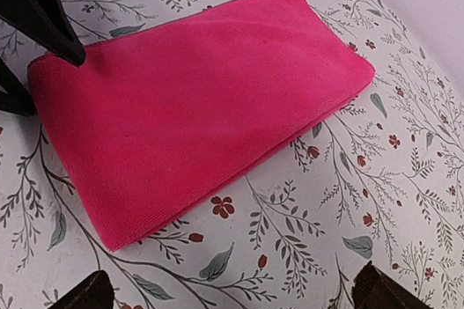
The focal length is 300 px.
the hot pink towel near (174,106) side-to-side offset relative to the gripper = 4.2 centimetres to the left
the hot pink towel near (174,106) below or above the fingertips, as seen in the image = above
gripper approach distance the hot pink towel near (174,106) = 14.4 centimetres
